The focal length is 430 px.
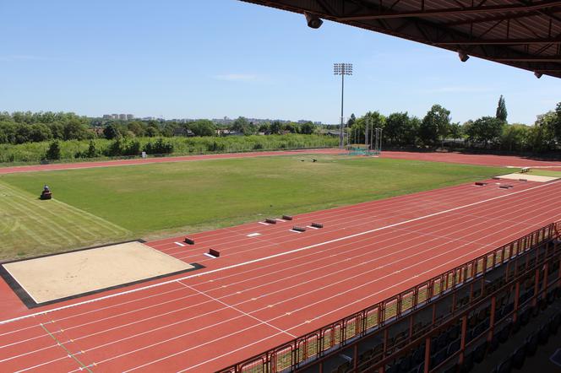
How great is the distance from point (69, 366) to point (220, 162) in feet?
179

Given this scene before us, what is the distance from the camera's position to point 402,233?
22156mm

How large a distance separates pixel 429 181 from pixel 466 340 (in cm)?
3673

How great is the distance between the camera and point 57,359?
10.2 meters

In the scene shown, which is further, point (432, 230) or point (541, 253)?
point (432, 230)

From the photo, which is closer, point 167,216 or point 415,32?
point 415,32

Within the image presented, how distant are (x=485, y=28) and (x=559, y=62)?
6.03 m

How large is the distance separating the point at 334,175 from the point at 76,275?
3550cm

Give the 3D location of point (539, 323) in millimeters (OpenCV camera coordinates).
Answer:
(6243, 3310, 10336)

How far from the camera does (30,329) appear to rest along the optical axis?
11711mm

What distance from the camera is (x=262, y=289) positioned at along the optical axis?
48.2ft

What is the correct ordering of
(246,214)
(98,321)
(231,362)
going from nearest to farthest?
(231,362)
(98,321)
(246,214)

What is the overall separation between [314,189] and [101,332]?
27351 mm

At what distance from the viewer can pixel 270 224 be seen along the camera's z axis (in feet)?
79.4

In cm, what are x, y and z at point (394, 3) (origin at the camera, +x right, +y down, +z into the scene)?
(296, -473, 1109)

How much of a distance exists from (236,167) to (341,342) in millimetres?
47560

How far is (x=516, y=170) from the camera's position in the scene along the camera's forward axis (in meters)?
53.1

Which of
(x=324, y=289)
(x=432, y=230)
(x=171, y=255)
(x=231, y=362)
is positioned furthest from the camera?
(x=432, y=230)

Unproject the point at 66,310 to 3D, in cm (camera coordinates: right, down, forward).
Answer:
(-644, 374, 1288)

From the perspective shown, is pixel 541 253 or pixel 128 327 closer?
pixel 128 327

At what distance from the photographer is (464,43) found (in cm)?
1470

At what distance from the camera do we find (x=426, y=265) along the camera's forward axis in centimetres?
1714

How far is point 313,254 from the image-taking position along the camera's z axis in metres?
18.5
